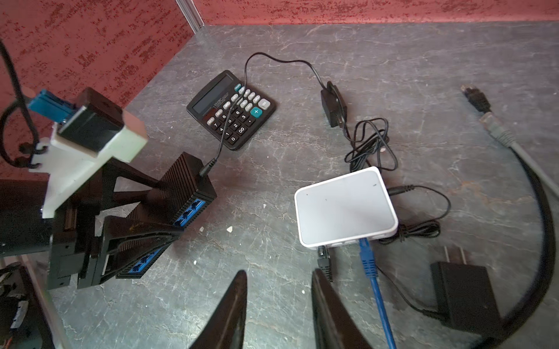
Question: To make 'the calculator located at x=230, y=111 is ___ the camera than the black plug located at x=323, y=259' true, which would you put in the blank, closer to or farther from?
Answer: farther from

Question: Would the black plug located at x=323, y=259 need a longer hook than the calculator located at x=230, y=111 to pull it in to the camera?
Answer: no

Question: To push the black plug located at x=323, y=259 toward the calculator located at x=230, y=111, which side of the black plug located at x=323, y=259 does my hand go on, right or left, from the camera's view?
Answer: right

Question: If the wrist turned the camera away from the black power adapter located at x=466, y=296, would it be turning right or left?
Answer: left

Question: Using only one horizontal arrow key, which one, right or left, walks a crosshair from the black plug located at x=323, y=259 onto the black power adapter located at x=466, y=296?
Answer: right

